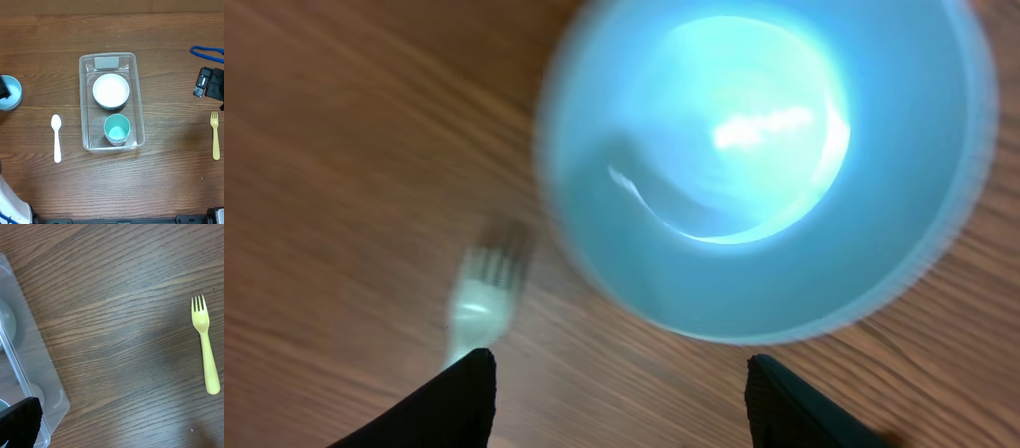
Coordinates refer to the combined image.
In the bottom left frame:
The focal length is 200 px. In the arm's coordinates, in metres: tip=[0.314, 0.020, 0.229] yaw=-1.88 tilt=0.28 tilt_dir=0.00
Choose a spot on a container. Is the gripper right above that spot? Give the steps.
Container: at (23, 330)
Where the gripper would land: (147, 333)
Error right in the picture: about -0.190 m
Error up in the picture: about 0.007 m
Picture right, in the arm's axes = (cos(yaw), sin(yaw)) = (cos(-1.88), sin(-1.88)) = (-0.304, -0.953)
Picture up, in the arm's axes = (-sin(yaw), cos(yaw)) = (0.953, -0.304)
Move = error right * picture right + error up * picture up = -0.190 * (-0.304, -0.953) + 0.007 * (0.953, -0.304) = (0.064, 0.179) m
Goal = tip + move = (0.314, 0.020) + (0.064, 0.179) = (0.378, 0.199) m
Distance to move = sqrt(0.064^2 + 0.179^2) = 0.190 m
Lined up (within 0.02 m)? 0.190 >= 0.02, so no
